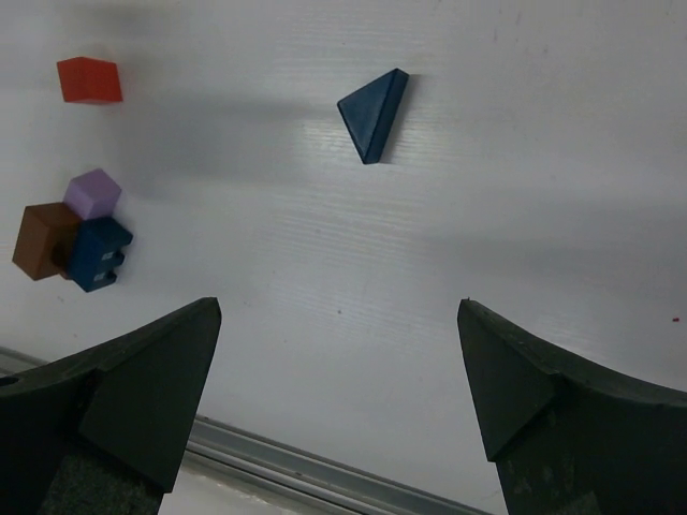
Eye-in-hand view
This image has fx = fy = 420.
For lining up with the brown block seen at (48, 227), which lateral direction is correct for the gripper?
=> left
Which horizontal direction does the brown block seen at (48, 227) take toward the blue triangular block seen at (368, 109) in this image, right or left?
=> right
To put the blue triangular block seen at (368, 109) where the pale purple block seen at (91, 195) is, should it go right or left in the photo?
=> left
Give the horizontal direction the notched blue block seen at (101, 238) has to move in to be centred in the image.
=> right
